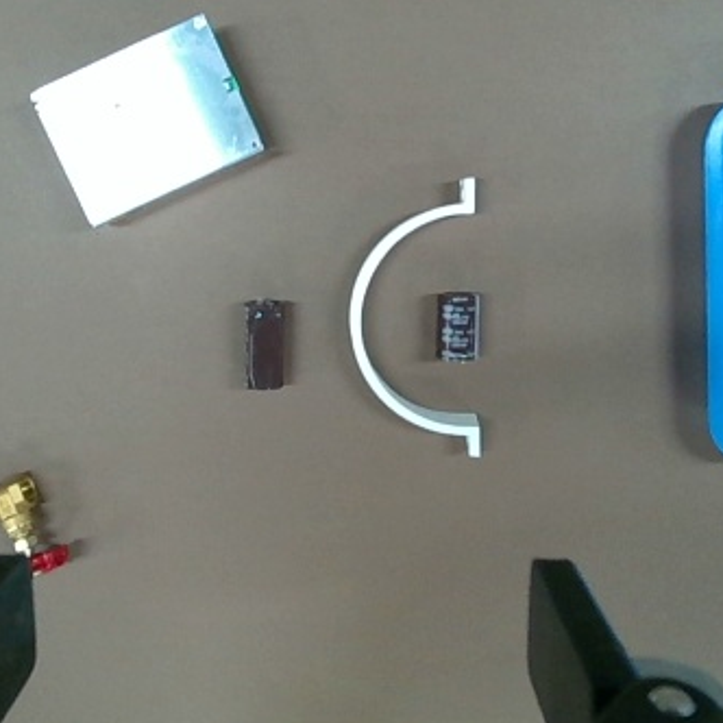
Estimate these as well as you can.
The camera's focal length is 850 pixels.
Give the 3D distance separating the white curved bracket at <449, 423> and the metal plate at <144, 123>.
Approximately 30 cm.

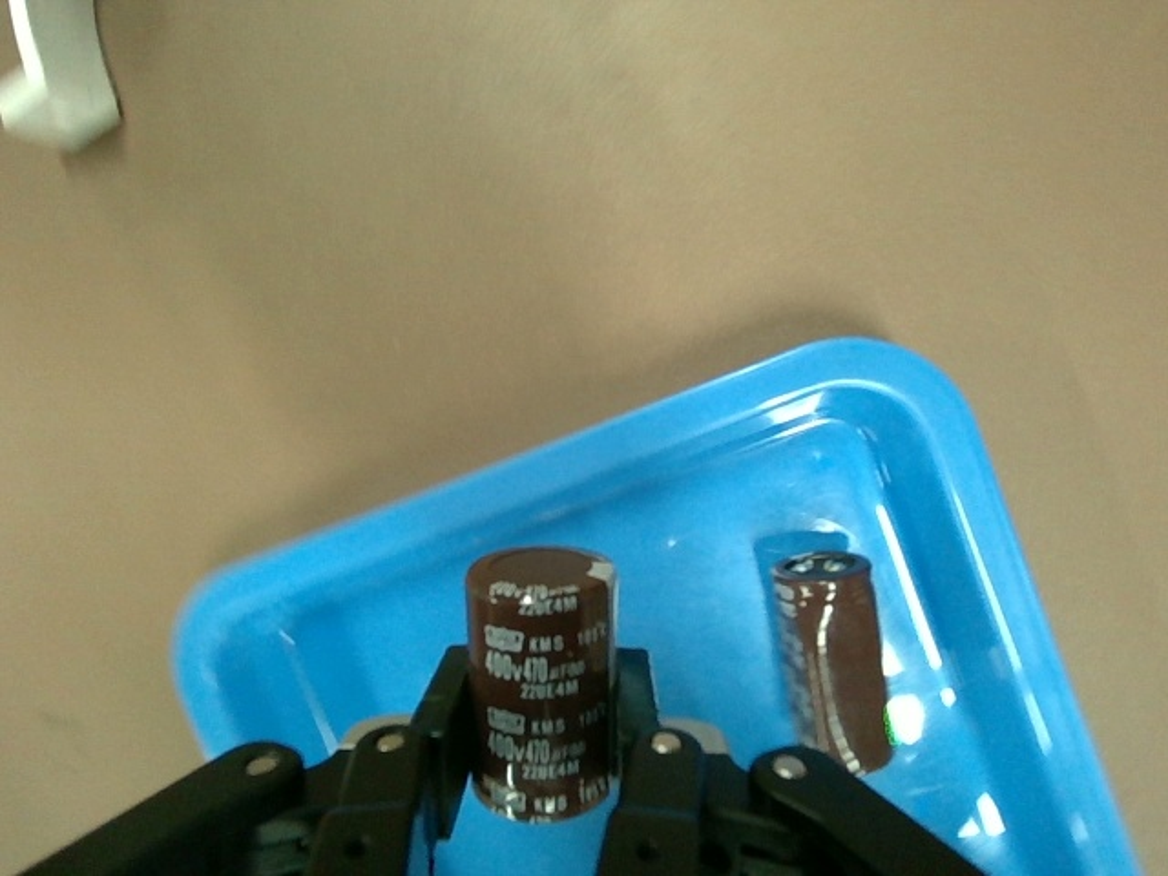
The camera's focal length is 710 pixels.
Give the 3D distance separating the white curved bracket at <59, 101> and the dark brown capacitor at <541, 630>.
Approximately 24 cm.

